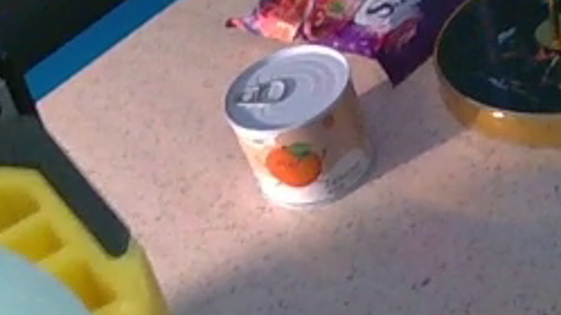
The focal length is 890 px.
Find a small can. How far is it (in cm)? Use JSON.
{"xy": [291, 109], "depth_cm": 49.0}
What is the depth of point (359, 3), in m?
0.589
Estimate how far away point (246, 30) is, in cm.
68.5
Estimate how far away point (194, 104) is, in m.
0.641
